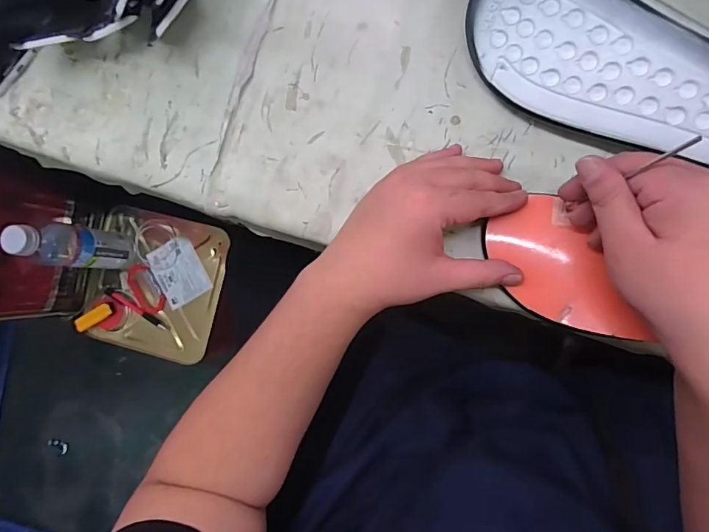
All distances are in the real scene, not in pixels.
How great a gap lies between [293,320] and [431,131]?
18.8 cm

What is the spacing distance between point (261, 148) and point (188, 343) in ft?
1.682

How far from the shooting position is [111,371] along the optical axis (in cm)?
117.9

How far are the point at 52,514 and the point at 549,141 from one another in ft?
5.208

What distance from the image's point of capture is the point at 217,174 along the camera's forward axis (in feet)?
1.260

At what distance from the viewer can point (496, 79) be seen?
1.084ft

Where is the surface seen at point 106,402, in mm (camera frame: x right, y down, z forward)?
(-686, 378, 1233)

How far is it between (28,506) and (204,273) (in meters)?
1.010

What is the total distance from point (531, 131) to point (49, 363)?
1536mm

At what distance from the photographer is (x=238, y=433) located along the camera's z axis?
0.322 metres

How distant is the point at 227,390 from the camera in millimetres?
327

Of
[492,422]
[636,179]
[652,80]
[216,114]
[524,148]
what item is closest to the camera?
[636,179]

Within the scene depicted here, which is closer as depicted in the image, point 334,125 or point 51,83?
point 334,125

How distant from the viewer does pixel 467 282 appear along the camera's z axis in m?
0.312

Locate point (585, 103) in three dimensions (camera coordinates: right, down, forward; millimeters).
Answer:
(167, -117, 312)

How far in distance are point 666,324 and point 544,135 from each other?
0.559 ft

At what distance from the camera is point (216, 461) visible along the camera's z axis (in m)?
0.319

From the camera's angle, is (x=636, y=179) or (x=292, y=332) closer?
(x=636, y=179)

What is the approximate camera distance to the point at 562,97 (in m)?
0.317

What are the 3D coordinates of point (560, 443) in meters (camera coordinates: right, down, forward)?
(0.202, 0.173, 0.422)

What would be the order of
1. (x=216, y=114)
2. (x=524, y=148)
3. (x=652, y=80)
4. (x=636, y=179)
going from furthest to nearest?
(x=216, y=114) > (x=524, y=148) > (x=652, y=80) > (x=636, y=179)

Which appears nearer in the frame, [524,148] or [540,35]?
[540,35]

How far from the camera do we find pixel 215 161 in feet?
1.267
